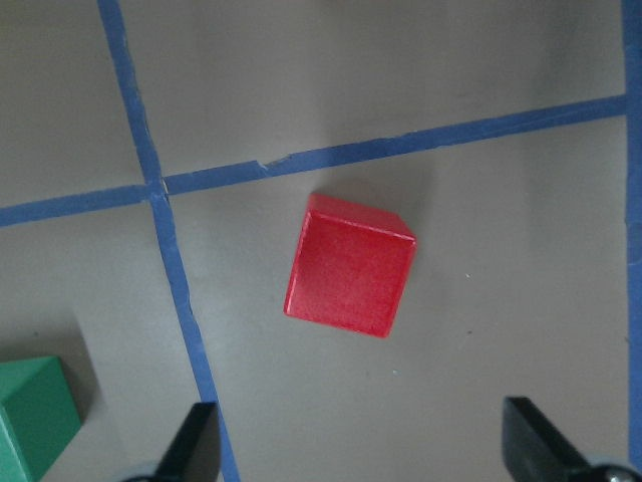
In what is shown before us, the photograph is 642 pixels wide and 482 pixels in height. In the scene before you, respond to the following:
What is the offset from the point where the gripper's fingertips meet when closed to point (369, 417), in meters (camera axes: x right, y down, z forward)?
(0.016, 0.046, 0.113)

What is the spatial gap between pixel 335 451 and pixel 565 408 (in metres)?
0.137

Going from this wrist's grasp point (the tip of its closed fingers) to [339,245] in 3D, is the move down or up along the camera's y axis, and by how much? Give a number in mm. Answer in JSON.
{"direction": "up", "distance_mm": 56}

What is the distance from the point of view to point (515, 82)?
0.743 feet

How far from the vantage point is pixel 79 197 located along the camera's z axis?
0.792 ft

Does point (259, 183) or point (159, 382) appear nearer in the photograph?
point (259, 183)

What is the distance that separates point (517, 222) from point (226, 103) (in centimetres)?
16.0

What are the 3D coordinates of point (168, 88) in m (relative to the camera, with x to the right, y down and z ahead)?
(-0.076, -0.074, 0.228)

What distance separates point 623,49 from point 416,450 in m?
0.241

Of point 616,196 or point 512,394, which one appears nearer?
point 616,196

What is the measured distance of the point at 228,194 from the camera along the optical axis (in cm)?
24.1

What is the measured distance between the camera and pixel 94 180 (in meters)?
0.239

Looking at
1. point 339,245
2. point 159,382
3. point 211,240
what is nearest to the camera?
point 339,245

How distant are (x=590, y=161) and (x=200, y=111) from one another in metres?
0.197

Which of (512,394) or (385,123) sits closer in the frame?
(385,123)

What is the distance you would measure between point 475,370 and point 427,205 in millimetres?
100

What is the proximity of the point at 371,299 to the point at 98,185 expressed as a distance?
15.1cm

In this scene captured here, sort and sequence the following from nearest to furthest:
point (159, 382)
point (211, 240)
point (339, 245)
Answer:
point (339, 245) → point (211, 240) → point (159, 382)

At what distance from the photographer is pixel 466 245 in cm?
24.7

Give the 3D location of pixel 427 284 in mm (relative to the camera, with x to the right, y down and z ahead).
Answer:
(57, 24, 253)

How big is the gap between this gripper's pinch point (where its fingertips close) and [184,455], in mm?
65

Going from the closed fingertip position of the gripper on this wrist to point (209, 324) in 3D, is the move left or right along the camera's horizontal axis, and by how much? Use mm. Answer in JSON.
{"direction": "left", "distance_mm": 75}

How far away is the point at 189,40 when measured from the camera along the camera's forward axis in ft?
0.730

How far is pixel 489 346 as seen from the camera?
0.262 m

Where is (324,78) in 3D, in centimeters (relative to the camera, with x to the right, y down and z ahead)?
(0.1, -7.9, 22.7)

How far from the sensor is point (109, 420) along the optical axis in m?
0.275

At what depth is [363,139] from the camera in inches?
9.20
